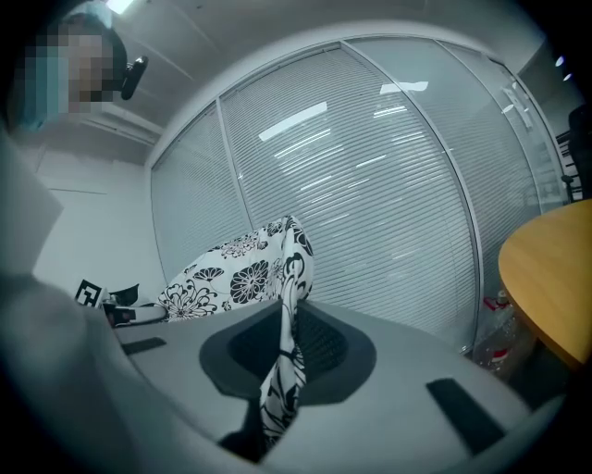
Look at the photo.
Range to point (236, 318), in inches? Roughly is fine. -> 3 in.
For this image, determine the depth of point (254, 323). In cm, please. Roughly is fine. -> 7 cm.
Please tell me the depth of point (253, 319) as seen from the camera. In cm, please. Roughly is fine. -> 7 cm.
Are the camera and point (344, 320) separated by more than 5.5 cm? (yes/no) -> Yes.
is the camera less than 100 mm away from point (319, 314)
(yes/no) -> Yes.
